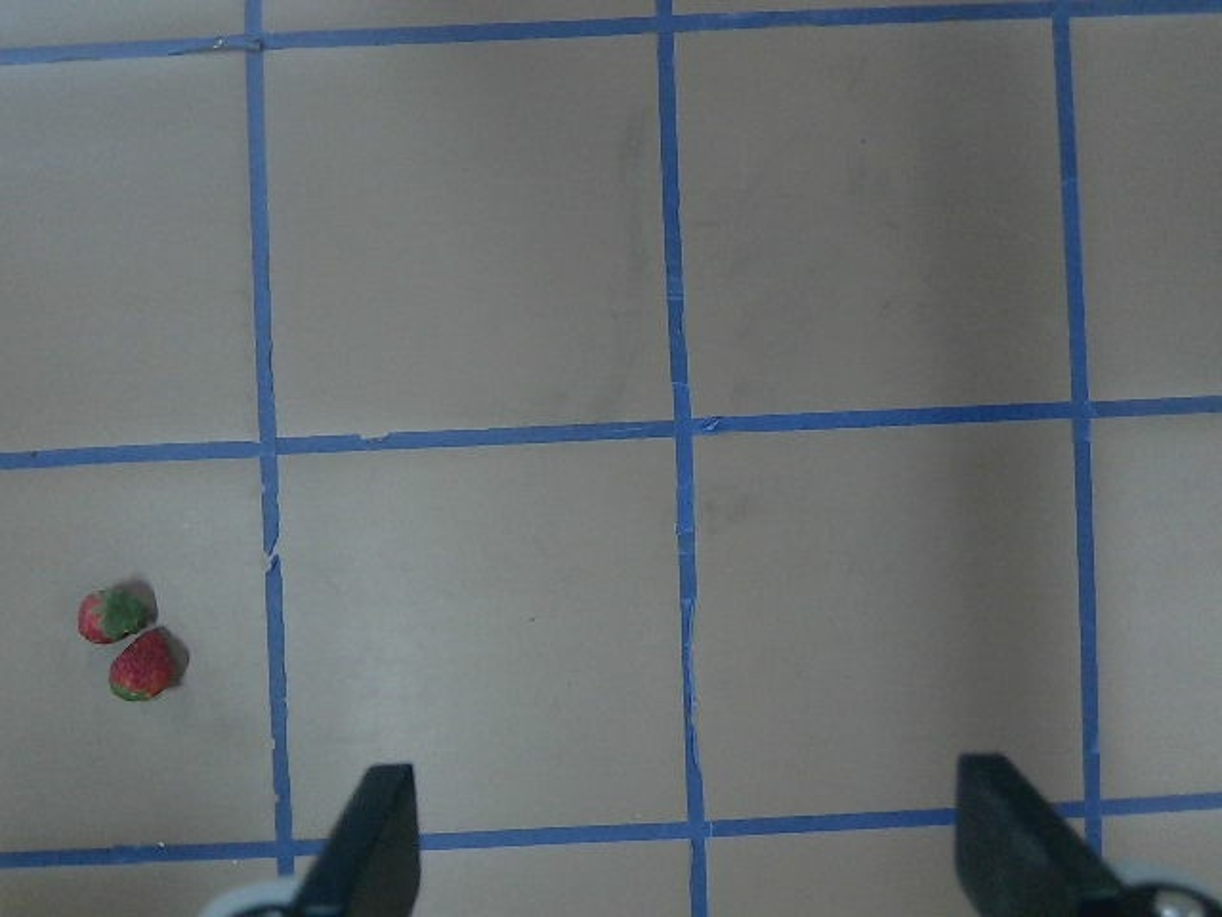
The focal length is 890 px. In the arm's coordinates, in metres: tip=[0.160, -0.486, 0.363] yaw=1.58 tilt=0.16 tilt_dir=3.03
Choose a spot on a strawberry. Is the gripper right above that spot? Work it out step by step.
Strawberry: pixel (111, 612)
Where the gripper would land: (631, 594)
Gap right in the image ≈ -0.291 m
Gap up in the image ≈ 0.000 m
Image right, in the arm's axes = (cos(yaw), sin(yaw)) = (cos(1.58), sin(1.58)) = (-0.009, 1.000)
Image up, in the arm's axes = (-sin(yaw), cos(yaw)) = (-1.000, -0.009)
Move = gap right × image right + gap up × image up = -0.291 × (-0.009, 1.000) + 0.000 × (-1.000, -0.009) = (0.003, -0.291) m
Goal = tip + move = (0.160, -0.486) + (0.003, -0.291) = (0.163, -0.777) m
Distance to move = √(0.003² + (-0.291)²) = 0.291 m
Lined up (within 0.02 m)? 0.291 ≥ 0.02, so no
